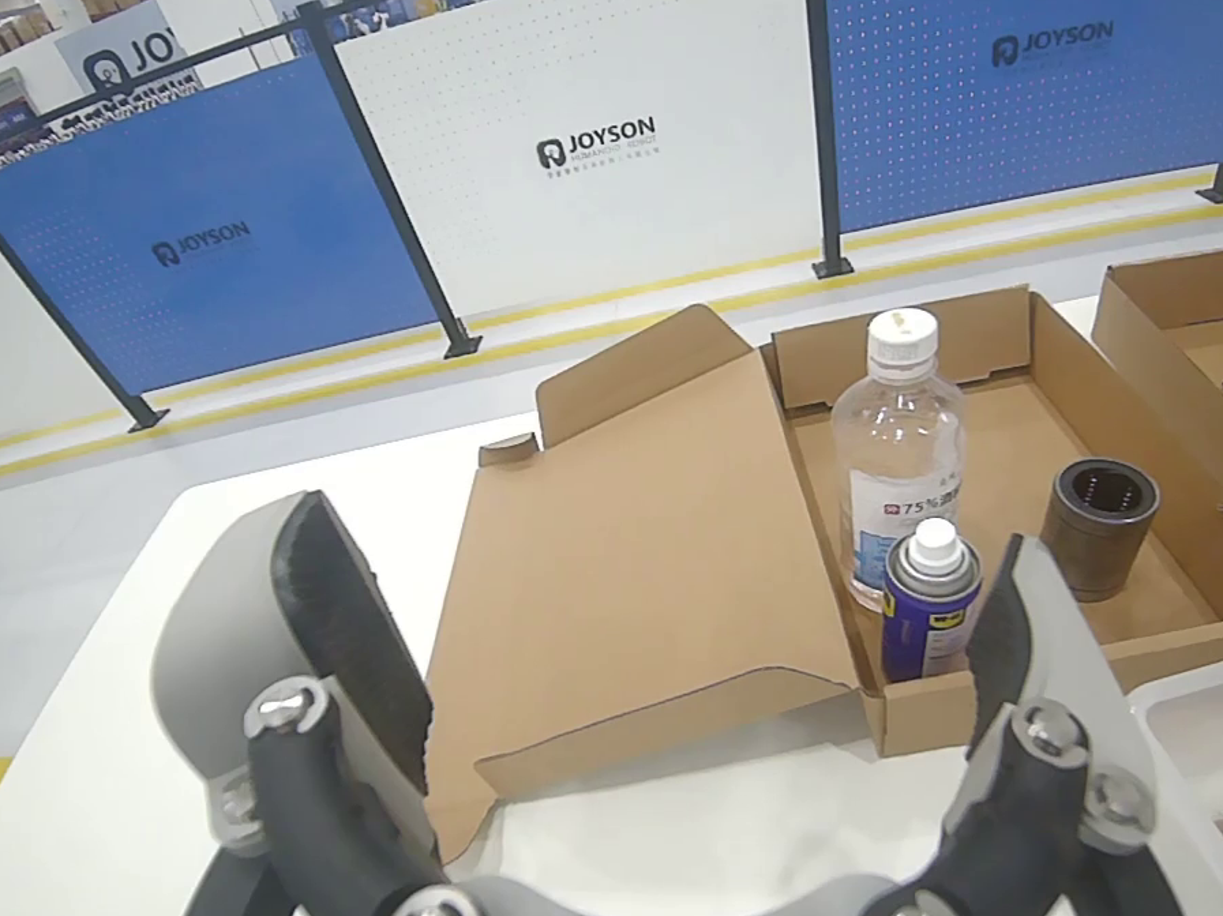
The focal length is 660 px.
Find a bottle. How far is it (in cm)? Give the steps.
Pixel: (900, 420)
Edges: (838, 462), (965, 454)
Size in pixels = sqrt((965 - 838)**2 + (462 - 454)**2) = 127 px
True size ~ 6.1 cm
Depth = focal length * true size / size in pixels = 660 * 6.1 / 127 = 31.7 cm
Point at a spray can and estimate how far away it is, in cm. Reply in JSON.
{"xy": [931, 570], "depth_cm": 29.3}
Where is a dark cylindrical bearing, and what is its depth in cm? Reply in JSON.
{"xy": [1100, 500], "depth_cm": 35.7}
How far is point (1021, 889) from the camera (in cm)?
6.7
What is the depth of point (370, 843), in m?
0.071
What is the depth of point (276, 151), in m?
2.084
